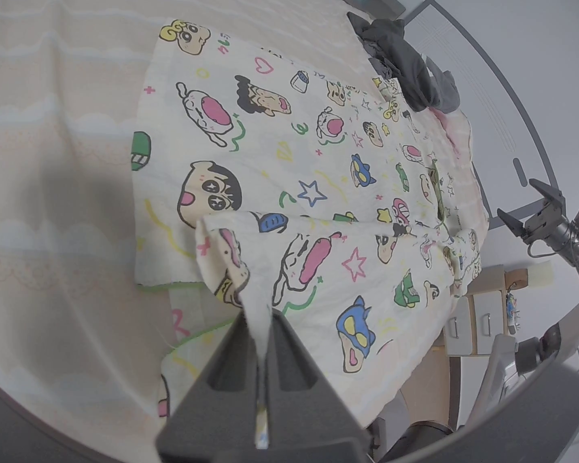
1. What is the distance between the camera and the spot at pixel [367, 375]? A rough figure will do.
Looks like 16 centimetres.
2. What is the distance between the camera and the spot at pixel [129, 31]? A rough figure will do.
Looks like 10 centimetres.
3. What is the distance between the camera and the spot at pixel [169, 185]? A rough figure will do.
Looks like 10 centimetres.
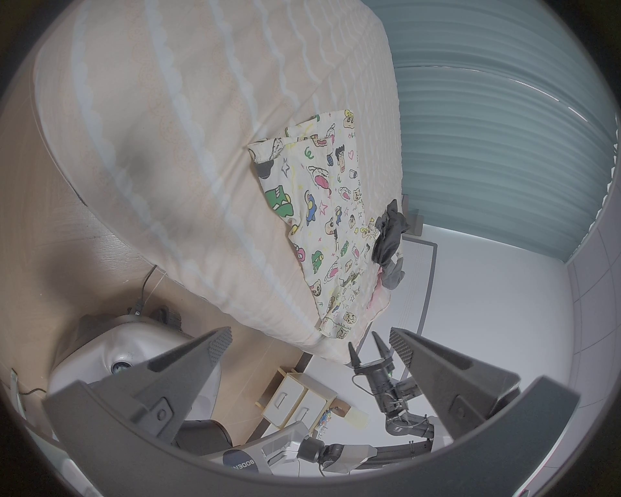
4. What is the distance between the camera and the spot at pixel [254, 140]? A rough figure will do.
Looks like 17 centimetres.
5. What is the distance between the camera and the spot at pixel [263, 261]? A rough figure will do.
Looks like 23 centimetres.
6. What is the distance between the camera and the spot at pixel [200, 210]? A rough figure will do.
Looks like 15 centimetres.
